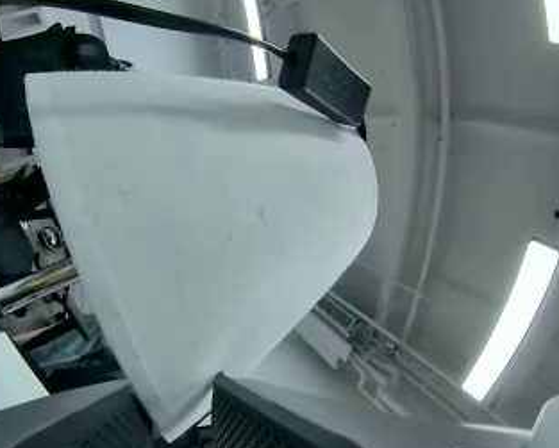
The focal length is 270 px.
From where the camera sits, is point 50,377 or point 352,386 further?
point 352,386

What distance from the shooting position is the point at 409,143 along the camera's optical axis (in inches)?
95.79

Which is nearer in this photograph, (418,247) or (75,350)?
(75,350)

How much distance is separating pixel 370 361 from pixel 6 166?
4.36 meters

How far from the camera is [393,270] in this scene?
9.367ft

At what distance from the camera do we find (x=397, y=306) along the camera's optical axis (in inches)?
119.92

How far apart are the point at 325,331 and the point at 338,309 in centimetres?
28.8

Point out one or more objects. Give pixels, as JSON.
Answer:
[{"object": "lamp", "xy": [211, 232]}]

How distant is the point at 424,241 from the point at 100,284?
9.932 feet

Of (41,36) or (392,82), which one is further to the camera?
(392,82)

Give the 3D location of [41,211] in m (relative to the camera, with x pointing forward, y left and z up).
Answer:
(1.027, 1.190, 0.091)

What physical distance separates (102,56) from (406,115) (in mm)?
2370

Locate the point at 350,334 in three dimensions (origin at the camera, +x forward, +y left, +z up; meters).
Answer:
(3.012, -0.842, -1.204)

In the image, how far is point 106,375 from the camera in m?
0.86

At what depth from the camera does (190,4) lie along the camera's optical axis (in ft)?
10.58

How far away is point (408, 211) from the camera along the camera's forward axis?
259.5cm

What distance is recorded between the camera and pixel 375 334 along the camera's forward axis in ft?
10.14

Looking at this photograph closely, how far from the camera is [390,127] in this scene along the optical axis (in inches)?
104.75
